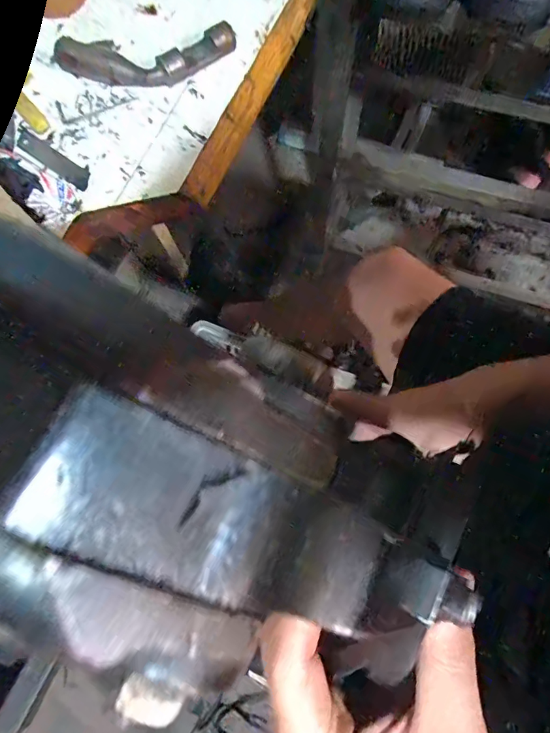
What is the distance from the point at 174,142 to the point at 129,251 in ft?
0.345

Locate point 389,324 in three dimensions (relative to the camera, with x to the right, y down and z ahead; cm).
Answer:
(15.0, -5.5, 57.0)

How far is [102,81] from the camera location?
1.336ft

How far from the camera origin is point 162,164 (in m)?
0.386

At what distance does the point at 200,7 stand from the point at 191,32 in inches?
1.41

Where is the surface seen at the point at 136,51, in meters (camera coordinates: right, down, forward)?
(-0.134, -0.304, 0.419)

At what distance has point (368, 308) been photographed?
56.8cm

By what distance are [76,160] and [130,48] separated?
0.133m

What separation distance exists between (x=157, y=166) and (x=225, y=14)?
0.181 m

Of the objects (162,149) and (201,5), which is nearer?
(162,149)

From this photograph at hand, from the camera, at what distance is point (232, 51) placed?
0.410m

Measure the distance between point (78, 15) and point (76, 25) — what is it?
0.039ft

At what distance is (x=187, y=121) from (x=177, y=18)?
0.127 m

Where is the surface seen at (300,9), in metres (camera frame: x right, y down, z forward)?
(0.026, -0.368, 0.448)

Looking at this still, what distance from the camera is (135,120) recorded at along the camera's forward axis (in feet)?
1.314

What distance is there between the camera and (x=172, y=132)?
39.4 cm

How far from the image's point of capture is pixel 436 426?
0.356 metres

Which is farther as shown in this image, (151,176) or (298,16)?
(298,16)

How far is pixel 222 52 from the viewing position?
40.8 centimetres

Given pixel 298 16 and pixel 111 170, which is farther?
pixel 298 16

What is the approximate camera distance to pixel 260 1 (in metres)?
0.432
